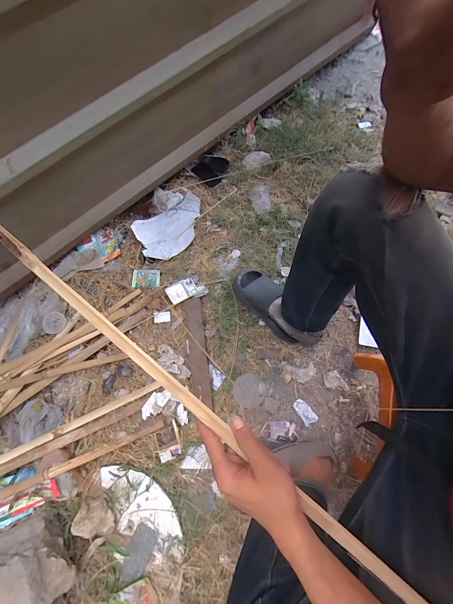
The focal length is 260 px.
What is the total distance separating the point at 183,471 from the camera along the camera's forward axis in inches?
27.77

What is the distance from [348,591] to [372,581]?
7.4 centimetres

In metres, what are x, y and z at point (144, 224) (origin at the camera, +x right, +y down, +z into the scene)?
(-0.305, -0.286, 0.946)

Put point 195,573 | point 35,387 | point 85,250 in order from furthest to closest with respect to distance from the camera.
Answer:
point 85,250, point 35,387, point 195,573

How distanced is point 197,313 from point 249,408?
32.3 centimetres

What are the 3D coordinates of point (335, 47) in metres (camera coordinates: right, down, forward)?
(0.470, -1.103, 1.108)

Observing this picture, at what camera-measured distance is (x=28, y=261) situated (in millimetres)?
365

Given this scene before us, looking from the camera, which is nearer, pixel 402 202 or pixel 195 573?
pixel 402 202

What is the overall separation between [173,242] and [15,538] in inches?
33.99

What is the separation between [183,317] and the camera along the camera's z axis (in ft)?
2.757

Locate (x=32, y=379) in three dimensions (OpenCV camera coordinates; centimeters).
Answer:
(-55.2, 22.0, 73.2)

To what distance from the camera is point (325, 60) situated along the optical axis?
1132 mm

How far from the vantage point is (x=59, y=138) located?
662 millimetres

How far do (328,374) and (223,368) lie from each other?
1.028 feet

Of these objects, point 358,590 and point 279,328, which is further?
point 279,328

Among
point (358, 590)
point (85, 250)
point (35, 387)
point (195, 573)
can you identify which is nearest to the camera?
point (358, 590)

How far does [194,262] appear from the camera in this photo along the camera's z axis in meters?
0.899

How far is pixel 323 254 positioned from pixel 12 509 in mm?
950

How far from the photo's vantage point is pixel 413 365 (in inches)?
16.19

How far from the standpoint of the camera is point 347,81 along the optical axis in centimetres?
114.5

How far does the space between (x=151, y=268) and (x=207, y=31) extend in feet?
2.207

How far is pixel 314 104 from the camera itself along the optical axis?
43.64 inches
